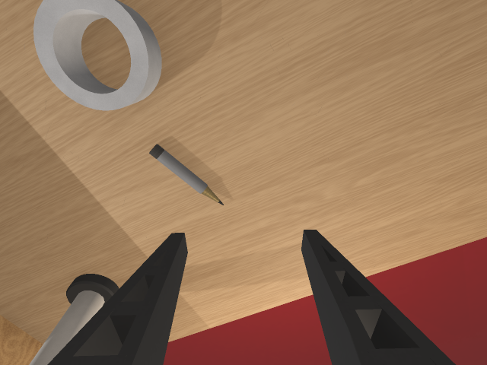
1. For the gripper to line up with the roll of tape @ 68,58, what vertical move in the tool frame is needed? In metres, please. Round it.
On the wrist cam picture, the roll of tape @ 68,58 is away from where the fingers aim, vertically, by 0.06 meters up.
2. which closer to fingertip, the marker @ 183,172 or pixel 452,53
Checking the marker @ 183,172 against pixel 452,53, the one nearer my gripper is the marker @ 183,172.
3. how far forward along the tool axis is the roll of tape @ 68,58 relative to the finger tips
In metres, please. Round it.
The gripper's remaining advance to be level with the roll of tape @ 68,58 is 0.23 meters.
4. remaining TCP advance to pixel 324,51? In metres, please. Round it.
Ignoring sideways offset, pixel 324,51 is ahead of the fingertips along the gripper's pointing direction by 0.26 meters.
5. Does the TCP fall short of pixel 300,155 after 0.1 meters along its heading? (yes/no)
yes
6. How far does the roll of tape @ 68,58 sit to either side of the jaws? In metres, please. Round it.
In the left-right direction, the roll of tape @ 68,58 is displaced from the claw by 0.19 meters to the left.
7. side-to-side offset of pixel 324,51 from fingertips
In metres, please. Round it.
For the fingers to line up with pixel 324,51, the hand should shift 0.10 meters to the right.
